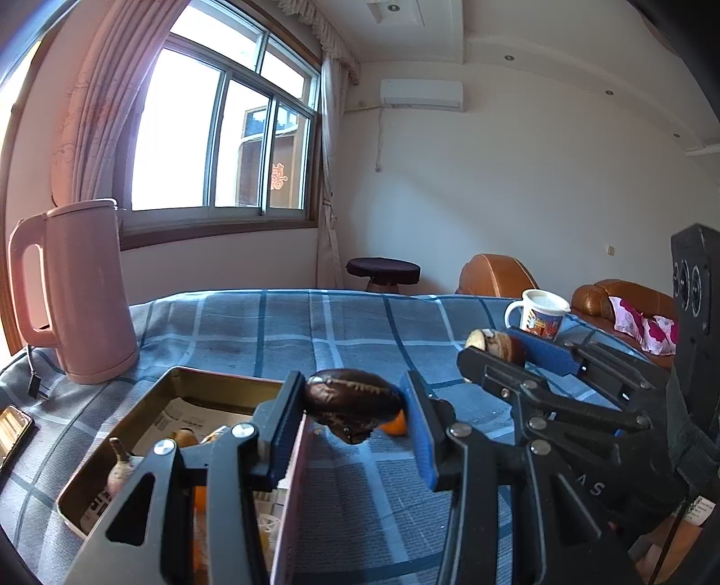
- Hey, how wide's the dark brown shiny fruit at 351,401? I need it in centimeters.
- 3.4 centimeters
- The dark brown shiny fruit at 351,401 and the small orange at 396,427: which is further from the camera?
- the small orange
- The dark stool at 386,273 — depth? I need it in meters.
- 2.083 meters
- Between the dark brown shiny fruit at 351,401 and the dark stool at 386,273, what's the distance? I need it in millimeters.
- 2026 millimeters
